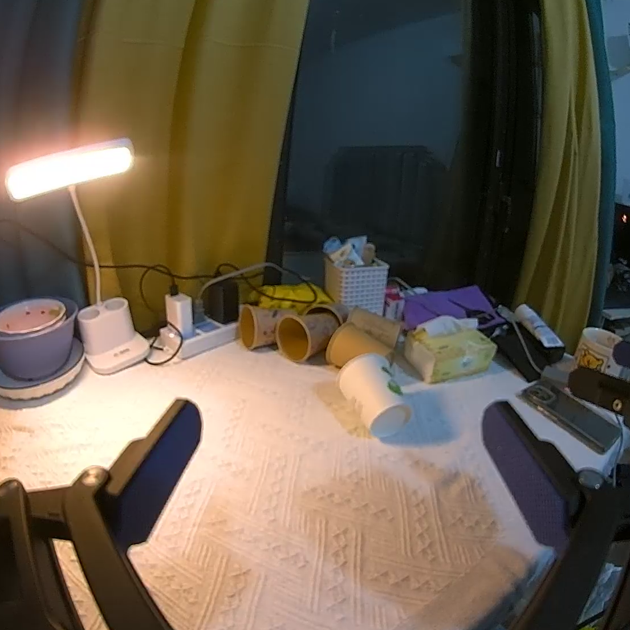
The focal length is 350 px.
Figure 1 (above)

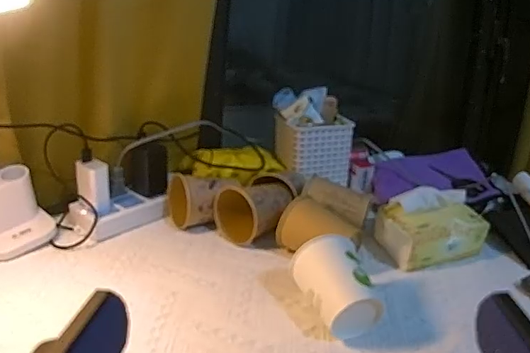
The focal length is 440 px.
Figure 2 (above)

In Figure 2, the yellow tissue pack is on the right.
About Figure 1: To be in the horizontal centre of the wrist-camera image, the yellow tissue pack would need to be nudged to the left.
